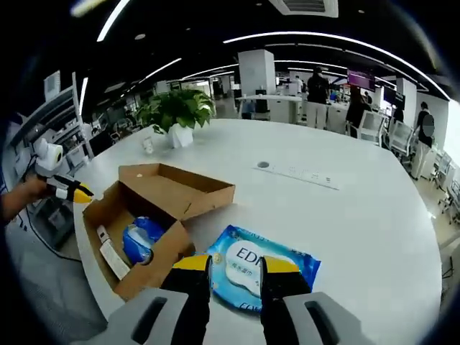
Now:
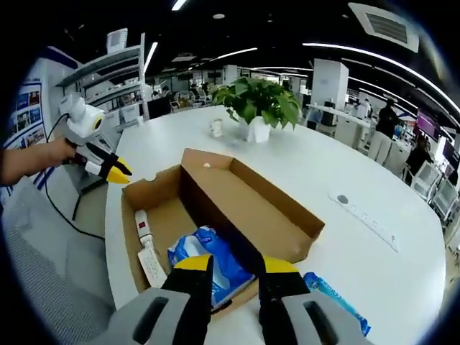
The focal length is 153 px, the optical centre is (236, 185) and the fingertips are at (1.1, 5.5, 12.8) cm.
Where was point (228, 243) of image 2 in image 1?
[157, 221]
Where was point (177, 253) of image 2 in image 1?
[124, 238]
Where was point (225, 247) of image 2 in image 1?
[155, 223]
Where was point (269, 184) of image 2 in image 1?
[188, 173]
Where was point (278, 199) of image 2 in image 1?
[195, 181]
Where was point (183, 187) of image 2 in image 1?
[127, 200]
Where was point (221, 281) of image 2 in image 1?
[148, 242]
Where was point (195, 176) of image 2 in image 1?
[130, 185]
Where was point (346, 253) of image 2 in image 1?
[271, 204]
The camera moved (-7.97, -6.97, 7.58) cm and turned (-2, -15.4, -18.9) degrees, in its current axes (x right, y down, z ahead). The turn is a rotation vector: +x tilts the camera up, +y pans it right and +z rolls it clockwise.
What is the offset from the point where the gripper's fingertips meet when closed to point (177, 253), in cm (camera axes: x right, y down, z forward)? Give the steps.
In image 1: (124, 238)
Lens distortion: too large to triangulate
Depth ≈ 19.0 cm
Right of the camera ≈ -8.4 cm
Down from the camera ≈ 9.7 cm
From the fingertips = (right, down, depth) - fingertips = (-8.4, 9.7, 19.0) - (1.1, 5.5, 12.8) = (-9.5, 4.2, 6.2) cm
Would closing now pinch that exact spot? no
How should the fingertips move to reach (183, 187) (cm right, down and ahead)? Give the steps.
In image 1: (127, 200)
Lens distortion: too large to triangulate
Depth ≈ 34.9 cm
Right of the camera ≈ -12.6 cm
Down from the camera ≈ 0.6 cm
From the fingertips = (right, down, depth) - fingertips = (-12.6, 0.6, 34.9) - (1.1, 5.5, 12.8) = (-13.7, -4.9, 22.1) cm
Would closing now pinch that exact spot? no
